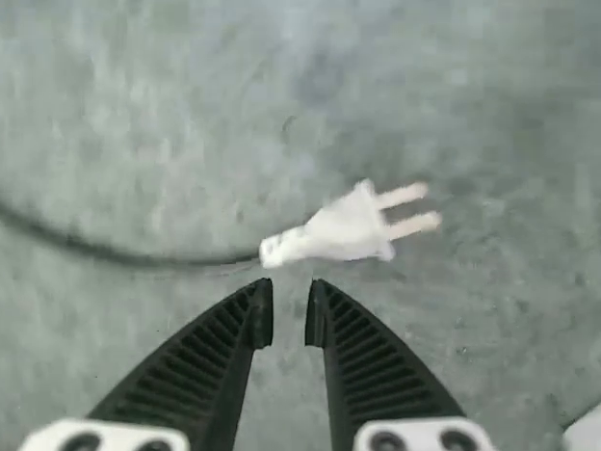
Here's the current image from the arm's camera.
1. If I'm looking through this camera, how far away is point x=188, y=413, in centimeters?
8.1 centimeters.
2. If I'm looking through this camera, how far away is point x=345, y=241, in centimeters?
14.5 centimeters.
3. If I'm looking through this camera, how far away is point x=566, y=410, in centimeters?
17.2 centimeters.
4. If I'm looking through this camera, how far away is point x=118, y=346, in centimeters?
15.7 centimeters.
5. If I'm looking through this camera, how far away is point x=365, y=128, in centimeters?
13.2 centimeters.
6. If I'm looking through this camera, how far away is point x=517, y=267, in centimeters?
14.9 centimeters.
